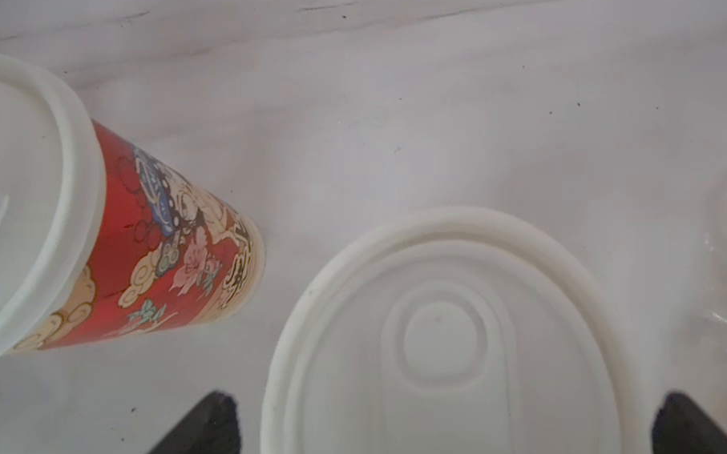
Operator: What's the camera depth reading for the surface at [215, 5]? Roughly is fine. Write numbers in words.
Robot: Thirty-six centimetres
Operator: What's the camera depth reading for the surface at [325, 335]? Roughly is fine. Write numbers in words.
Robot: Thirteen centimetres
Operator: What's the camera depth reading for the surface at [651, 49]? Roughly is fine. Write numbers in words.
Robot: Twenty-nine centimetres
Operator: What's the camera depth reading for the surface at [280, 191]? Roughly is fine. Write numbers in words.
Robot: Thirty-three centimetres
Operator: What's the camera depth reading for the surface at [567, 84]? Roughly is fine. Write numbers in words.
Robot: Thirty centimetres
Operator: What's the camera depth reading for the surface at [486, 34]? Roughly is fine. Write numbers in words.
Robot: Thirty-one centimetres
